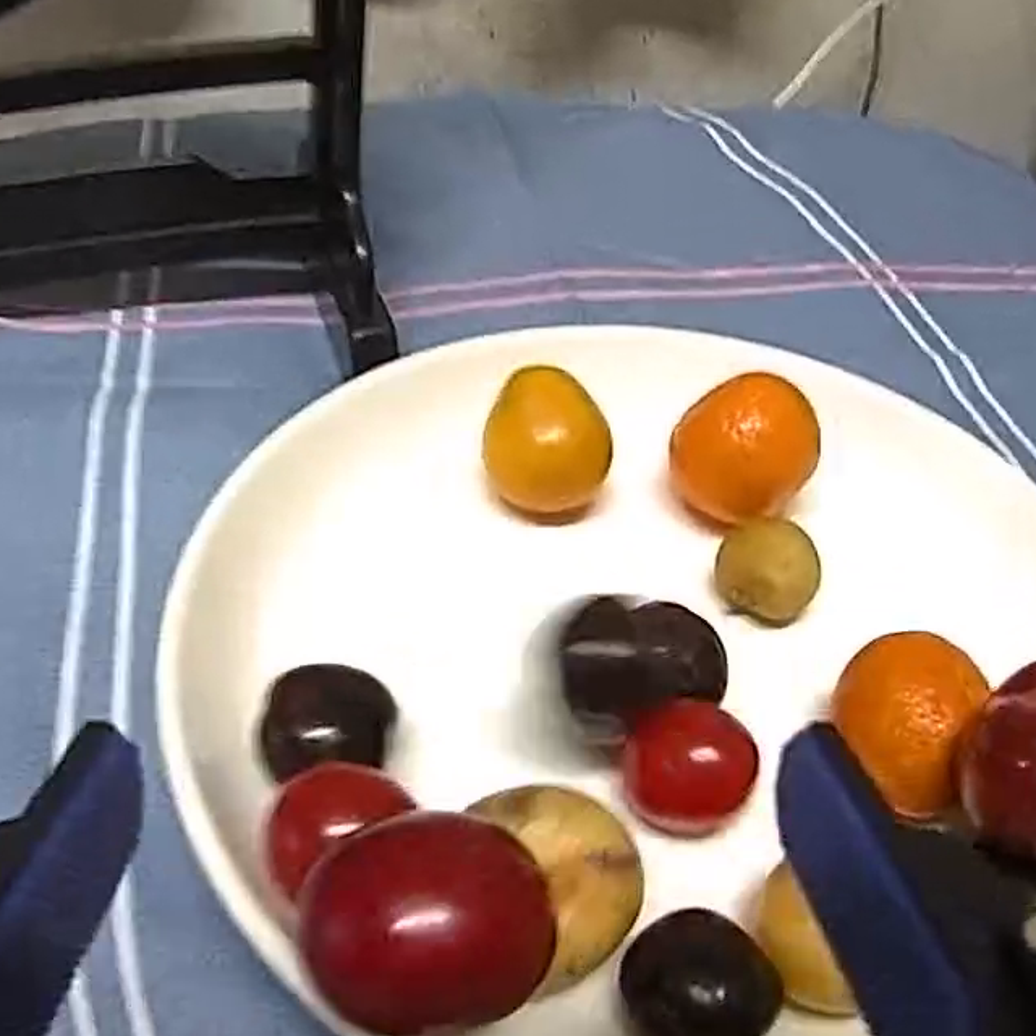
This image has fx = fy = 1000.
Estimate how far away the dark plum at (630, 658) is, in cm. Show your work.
Real size ~ 3.8 cm
Endpoints: (559, 683), (713, 629)
Size in pixels = sqrt((713 - 559)**2 + (683 - 629)**2) = 163 px
Depth = focal length * real size / size in pixels = 1000 * 3.8 / 163 = 23.3 cm
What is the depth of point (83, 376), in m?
0.34
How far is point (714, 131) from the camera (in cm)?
52.3
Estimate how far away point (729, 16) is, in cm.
98.7
